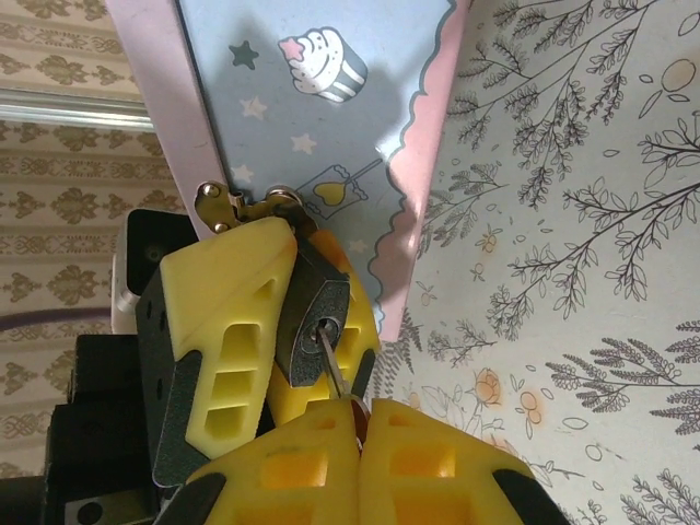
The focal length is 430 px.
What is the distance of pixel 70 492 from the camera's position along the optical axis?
117 millimetres

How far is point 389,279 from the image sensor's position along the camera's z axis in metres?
0.142

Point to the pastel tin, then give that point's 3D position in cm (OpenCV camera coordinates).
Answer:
(307, 131), at (-1.1, -3.2, 10.6)

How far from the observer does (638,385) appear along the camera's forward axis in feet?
0.456

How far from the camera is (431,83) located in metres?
0.095

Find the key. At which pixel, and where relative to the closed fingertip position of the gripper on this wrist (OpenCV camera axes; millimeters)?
(336,370), offset (-5, -10, 9)

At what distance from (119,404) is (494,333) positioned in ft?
0.513

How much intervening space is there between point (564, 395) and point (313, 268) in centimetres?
12.3

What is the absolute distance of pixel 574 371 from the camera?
0.529ft

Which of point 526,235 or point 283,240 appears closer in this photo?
point 283,240

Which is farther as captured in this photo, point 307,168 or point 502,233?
point 502,233

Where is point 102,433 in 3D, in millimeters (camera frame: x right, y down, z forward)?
(-75, 52, 127)

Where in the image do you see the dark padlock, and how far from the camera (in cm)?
(310,317), 10.2 cm

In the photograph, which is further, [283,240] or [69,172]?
[69,172]

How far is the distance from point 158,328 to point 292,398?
0.040 metres

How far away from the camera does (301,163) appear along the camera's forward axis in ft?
0.369

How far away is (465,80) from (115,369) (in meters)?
0.200

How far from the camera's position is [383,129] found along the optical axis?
0.105 metres

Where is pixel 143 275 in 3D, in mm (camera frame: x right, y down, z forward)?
(-85, 5, 173)

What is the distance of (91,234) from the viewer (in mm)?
733
